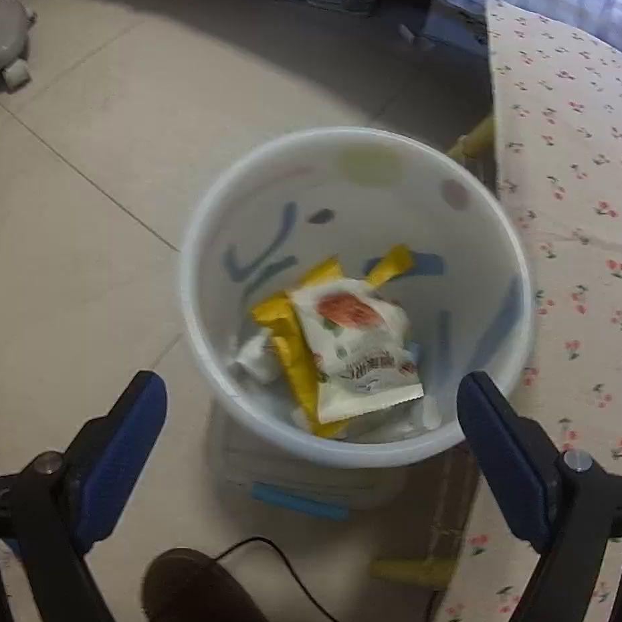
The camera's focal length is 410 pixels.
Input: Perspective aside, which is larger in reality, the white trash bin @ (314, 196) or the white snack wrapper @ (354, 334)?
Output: The white trash bin
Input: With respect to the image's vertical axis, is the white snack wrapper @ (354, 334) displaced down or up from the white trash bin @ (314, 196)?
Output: Down
